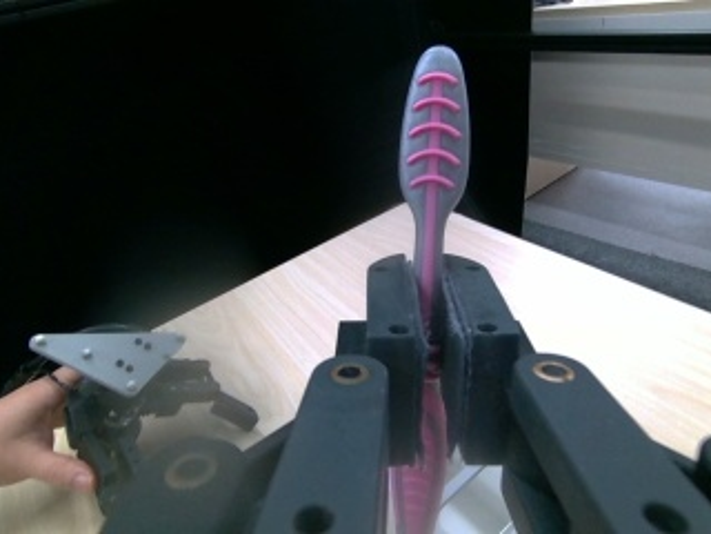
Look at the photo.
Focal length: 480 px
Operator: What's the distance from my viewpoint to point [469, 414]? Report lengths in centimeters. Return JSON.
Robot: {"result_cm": 8}
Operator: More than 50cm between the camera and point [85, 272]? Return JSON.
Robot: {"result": true}
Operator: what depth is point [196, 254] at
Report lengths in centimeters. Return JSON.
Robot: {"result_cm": 130}
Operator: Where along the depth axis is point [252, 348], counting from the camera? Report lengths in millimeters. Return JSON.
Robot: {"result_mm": 523}
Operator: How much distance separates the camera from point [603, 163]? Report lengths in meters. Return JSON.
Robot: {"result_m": 1.57}
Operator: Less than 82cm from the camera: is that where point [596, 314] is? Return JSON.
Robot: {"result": true}
